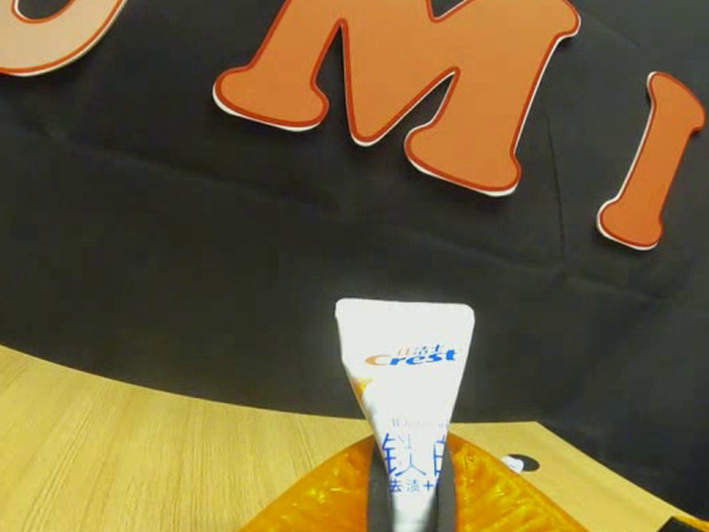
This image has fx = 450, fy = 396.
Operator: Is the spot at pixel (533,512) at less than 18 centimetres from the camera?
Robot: Yes.
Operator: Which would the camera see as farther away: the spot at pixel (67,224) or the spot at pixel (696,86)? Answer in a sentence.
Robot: My answer is the spot at pixel (696,86).
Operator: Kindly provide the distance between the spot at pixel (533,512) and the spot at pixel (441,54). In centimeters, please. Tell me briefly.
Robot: ~48.1 centimetres
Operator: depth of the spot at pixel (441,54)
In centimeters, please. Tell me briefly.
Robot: Looks like 42.5 centimetres.
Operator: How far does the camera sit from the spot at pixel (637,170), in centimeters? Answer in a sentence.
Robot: It's about 53.5 centimetres away.
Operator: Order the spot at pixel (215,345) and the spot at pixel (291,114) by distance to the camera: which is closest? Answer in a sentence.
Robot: The spot at pixel (291,114) is nearer.
